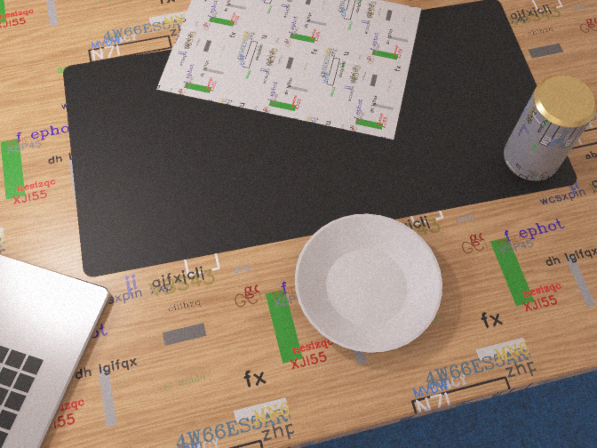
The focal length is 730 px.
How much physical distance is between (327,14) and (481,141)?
26.5cm

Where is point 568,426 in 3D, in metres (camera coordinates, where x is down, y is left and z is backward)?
(0.431, -0.575, -1.552)

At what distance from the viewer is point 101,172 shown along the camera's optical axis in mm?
845

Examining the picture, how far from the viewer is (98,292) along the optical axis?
0.769 m

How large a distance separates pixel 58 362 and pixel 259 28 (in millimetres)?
484

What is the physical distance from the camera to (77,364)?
0.738 m

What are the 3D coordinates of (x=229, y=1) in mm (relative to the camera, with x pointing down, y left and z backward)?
(-293, 91, -959)

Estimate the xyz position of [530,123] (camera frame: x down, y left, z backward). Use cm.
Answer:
(-10.8, -24.8, -77.6)

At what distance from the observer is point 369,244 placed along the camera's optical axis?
807 mm

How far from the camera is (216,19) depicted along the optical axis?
37.24 inches

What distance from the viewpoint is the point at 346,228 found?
80.3cm

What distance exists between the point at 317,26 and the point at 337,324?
405 millimetres

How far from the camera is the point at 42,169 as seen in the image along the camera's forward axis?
0.845 m

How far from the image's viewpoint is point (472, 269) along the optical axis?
80.3cm

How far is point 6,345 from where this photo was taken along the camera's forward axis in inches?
29.22

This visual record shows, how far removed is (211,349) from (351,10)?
0.485 meters

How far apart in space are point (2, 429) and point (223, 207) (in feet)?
1.054

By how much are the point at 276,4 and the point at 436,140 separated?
0.284 meters
